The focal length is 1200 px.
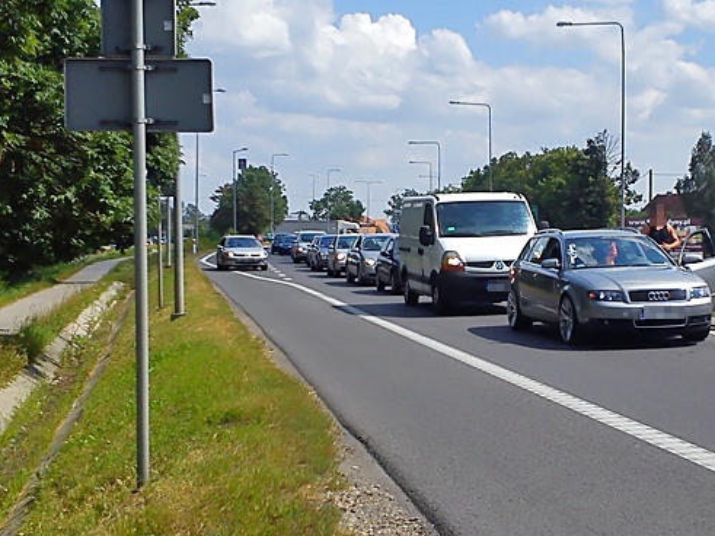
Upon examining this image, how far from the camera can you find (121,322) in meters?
26.0

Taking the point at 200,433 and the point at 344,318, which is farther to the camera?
the point at 344,318

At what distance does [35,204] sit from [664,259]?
9.40 meters

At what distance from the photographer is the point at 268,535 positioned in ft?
20.3

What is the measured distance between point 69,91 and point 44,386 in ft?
28.9

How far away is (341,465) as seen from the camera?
8.41 meters

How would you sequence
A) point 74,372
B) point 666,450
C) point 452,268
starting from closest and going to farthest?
point 666,450 → point 74,372 → point 452,268

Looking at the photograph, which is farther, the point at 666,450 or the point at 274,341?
the point at 274,341

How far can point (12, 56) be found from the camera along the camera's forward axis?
12.6m

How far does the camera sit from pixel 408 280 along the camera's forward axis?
2510 centimetres

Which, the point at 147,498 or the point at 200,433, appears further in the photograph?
the point at 200,433

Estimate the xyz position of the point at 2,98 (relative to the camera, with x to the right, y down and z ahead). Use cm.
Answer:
(-427, -206, 1493)

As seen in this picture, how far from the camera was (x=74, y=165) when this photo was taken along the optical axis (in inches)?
661

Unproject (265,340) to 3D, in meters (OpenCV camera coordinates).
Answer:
(-1.36, 1.07, 18.36)

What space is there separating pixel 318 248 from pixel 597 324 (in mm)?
40730

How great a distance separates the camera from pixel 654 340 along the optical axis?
51.2 ft

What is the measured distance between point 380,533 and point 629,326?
8763 millimetres

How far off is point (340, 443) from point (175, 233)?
678 inches

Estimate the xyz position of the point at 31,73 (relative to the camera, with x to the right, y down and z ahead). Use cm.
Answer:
(-388, -233, 1473)

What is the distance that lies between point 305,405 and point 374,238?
94.1ft

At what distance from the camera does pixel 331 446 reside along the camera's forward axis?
8756 millimetres

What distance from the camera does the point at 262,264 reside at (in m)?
57.4

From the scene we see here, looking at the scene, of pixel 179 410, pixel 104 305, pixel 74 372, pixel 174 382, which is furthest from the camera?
pixel 104 305
